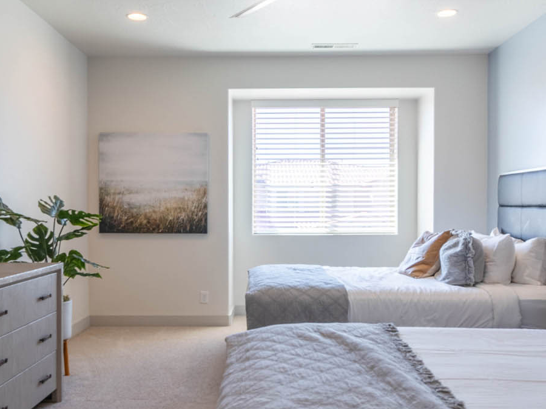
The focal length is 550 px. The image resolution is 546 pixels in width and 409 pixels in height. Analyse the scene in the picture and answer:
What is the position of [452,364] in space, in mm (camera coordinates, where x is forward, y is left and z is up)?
(1935, -624, -560)

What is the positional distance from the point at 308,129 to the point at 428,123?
1271 mm

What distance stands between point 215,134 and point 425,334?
3.43 m

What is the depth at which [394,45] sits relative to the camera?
5058mm

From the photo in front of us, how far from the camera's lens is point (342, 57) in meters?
5.39

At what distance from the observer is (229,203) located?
5.44m

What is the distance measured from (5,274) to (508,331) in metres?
2.38

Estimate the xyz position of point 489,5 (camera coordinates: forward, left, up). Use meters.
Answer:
(4.04, -1.56, 1.44)

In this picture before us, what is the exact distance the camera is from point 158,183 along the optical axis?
208 inches

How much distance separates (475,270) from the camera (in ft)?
12.5

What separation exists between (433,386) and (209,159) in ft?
12.8

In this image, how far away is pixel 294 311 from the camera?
354 centimetres

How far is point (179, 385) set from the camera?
3530mm

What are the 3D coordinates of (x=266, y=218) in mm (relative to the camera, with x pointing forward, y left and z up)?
(6084, 85, -155)

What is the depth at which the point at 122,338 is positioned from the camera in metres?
4.76

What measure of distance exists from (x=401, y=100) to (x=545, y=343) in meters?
4.16

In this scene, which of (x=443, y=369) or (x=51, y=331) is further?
(x=51, y=331)

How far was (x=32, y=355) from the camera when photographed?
288 cm

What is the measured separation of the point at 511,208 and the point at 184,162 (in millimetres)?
2968

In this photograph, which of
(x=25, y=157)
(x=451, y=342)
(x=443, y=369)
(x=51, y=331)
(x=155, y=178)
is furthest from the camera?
(x=155, y=178)

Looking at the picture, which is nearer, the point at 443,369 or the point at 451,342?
the point at 443,369

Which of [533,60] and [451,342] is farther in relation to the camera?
[533,60]

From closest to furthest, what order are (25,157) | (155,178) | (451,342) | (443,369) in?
(443,369)
(451,342)
(25,157)
(155,178)
